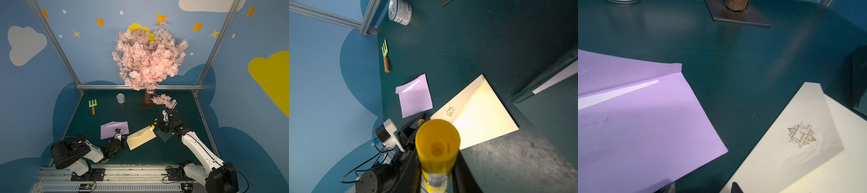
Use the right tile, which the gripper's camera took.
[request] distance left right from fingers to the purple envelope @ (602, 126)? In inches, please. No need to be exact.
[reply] Left: 3 inches
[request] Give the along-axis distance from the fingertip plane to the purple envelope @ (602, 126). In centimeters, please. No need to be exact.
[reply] 3 centimeters
